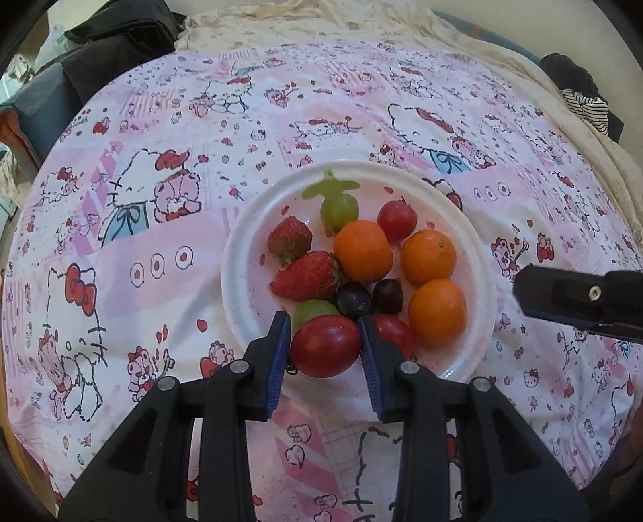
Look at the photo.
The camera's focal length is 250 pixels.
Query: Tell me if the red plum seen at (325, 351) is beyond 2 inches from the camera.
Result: yes
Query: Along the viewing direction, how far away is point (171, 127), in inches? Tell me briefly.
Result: The z-distance from the camera to point (171, 127) is 9.1 inches.
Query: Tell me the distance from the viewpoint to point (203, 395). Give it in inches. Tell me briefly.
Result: The camera's distance to point (203, 395) comes out to 2.6 inches.
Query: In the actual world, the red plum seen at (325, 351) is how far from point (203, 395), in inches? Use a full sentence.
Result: The distance of the red plum seen at (325, 351) from point (203, 395) is about 2.1 inches.
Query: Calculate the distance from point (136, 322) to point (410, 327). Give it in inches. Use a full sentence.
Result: A straight line from point (136, 322) to point (410, 327) would be 7.5 inches long.
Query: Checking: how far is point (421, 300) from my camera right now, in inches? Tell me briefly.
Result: Looking through the camera, point (421, 300) is about 5.7 inches away.
